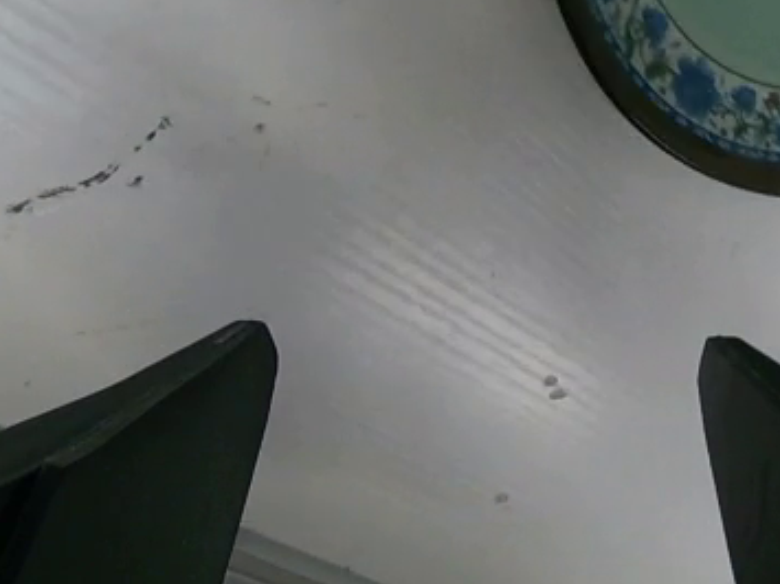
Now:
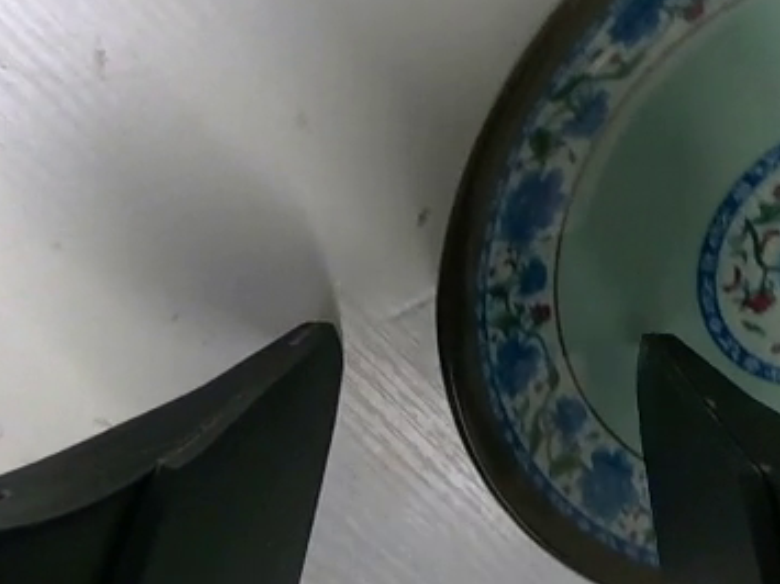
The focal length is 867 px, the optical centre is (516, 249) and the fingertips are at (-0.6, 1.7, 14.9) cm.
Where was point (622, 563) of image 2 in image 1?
[717, 152]
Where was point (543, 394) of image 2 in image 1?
[630, 3]
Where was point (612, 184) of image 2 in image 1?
out of view
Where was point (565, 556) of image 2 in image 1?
[667, 145]
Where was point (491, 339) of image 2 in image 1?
out of view
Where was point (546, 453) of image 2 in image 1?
[640, 58]
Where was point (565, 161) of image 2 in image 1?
out of view
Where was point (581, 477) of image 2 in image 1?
[672, 81]
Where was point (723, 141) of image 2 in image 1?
out of view
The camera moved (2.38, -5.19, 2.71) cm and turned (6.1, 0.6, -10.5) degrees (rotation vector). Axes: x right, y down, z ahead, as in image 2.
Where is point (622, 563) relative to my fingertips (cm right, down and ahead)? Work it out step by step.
Match in image 1: (717, 152)
Lens distortion: small
With the camera's turn undone = (717, 152) rotated by (-6.1, -0.6, 10.5) degrees = (713, 281)
Parallax in y = 281 − 563 = -282 px
Pixels from centre = 281 − 249 = 32 px
Depth = (focal length × move down − pixels from centre × move ahead) ÷ parallax = (867 × (-5.19) − 32 × 2.71) ÷ (-282) = (-4499.73 − 86.72) ÷ (-282) = -4586.45 ÷ (-282) = 16.3 cm
Right of the camera = (x − centre x) × depth ÷ focal length = (622 − 516) × 16.3 ÷ 867 = 2.0 cm
Down from the camera = (y − centre y) × depth ÷ focal length = (563 − 249) × 16.3 ÷ 867 = 5.9 cm
Offset = (right, down, depth) − fingertips = (2.0, 5.9, 16.3) − (-0.6, 1.7, 14.9) = (2.6, 4.2, 1.4) cm
Between the fingers? no
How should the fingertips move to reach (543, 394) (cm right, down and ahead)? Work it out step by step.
Match in image 1: (630, 3)
Lens distortion: small
With the camera's turn undone = (630, 3) rotated by (-6.1, -0.6, 10.5) degrees = (652, 123)
Parallax in y = 123 − 394 = -271 px
Pixels from centre = 123 − 249 = -126 px
Depth = (focal length × move down − pixels from centre × move ahead) ÷ parallax = (867 × (-5.19) − (-126) × 2.71) ÷ (-271) = (-4499.73 − (-341.46)) ÷ (-271) = -4158.27 ÷ (-271) = 15.3 cm
Right of the camera = (x − centre x) × depth ÷ focal length = (543 − 516) × 15.3 ÷ 867 = 0.5 cm
Down from the camera = (y − centre y) × depth ÷ focal length = (394 − 249) × 15.3 ÷ 867 = 2.6 cm
Offset = (right, down, depth) − fingertips = (0.5, 2.6, 15.3) − (-0.6, 1.7, 14.9) = (1.1, 0.9, 0.4) cm
Between the fingers? yes
